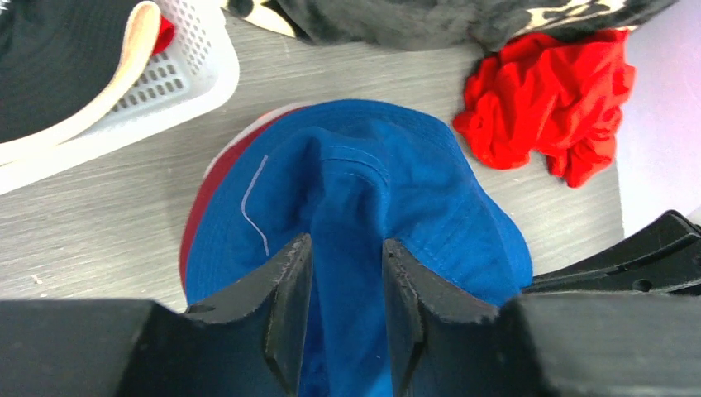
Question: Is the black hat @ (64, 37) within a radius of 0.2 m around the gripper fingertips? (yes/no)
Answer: No

